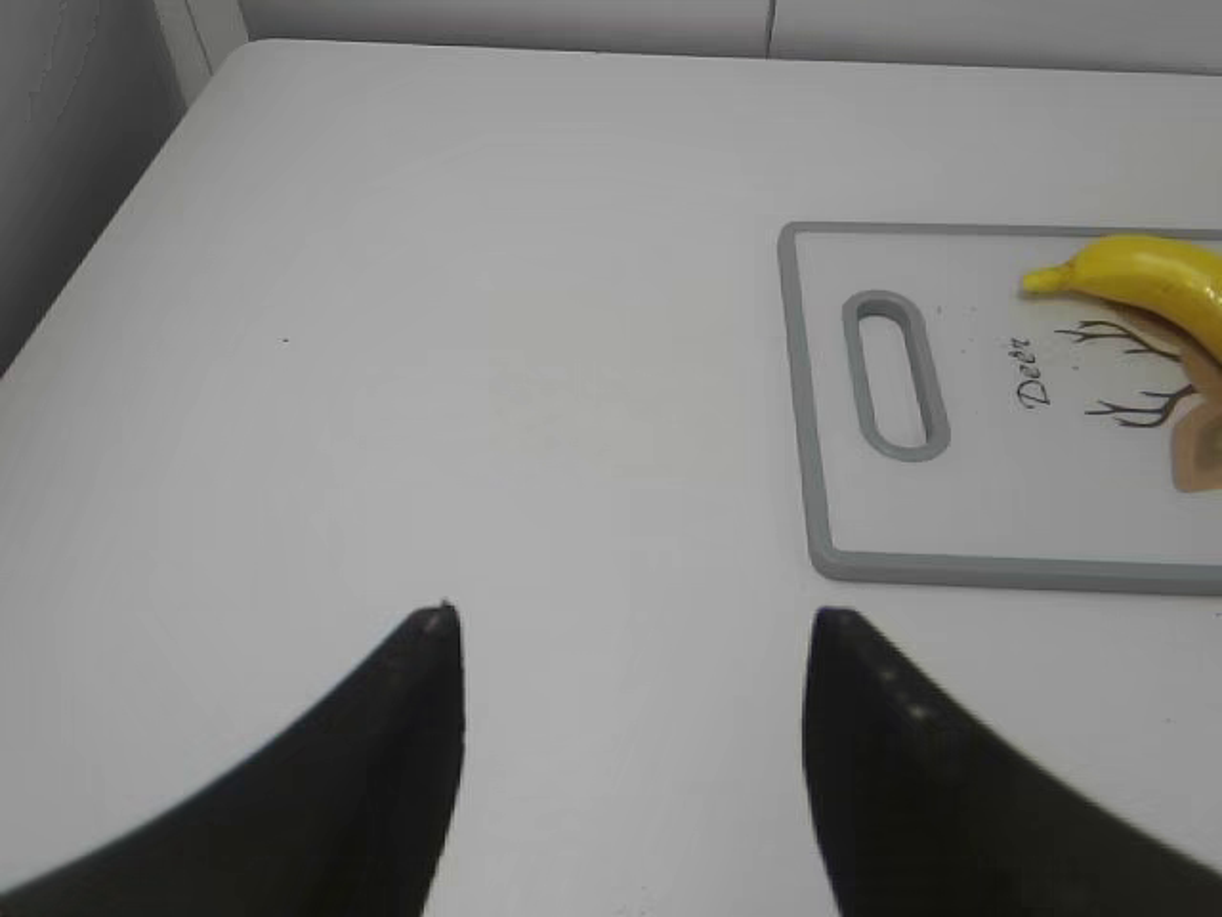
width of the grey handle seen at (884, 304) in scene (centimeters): 4.0
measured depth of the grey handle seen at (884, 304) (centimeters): 48.4
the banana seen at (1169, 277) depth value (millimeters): 455
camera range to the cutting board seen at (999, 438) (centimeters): 42.7
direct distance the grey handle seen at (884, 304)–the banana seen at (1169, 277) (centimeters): 13.1
